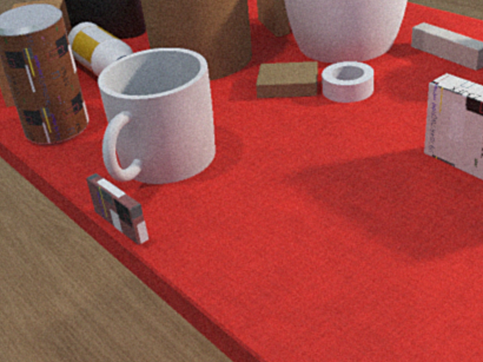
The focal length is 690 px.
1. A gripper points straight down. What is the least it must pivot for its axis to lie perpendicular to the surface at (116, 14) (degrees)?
Around 90 deg.
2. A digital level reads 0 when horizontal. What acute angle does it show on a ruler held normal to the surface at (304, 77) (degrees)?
Around 89 deg.
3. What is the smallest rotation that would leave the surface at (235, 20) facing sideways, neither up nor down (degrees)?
Around 0 deg.
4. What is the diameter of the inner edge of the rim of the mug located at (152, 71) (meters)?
Around 0.083 m.
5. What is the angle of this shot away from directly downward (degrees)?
Around 55 deg.
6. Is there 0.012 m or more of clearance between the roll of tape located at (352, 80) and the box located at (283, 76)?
Nope.
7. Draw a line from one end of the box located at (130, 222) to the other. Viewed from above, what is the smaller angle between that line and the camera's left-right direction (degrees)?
Around 48 deg.
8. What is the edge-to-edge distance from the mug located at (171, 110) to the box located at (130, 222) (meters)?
Around 0.006 m.
